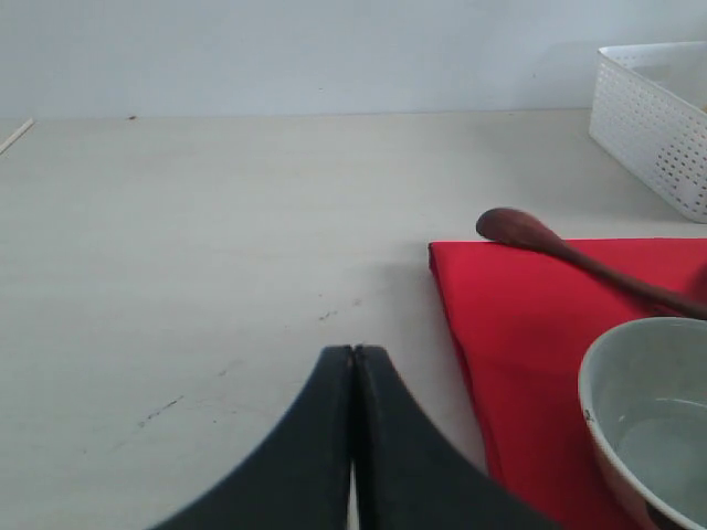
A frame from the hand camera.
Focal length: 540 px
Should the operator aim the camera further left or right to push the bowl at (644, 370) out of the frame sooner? left
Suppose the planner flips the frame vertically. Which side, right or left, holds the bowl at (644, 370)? right
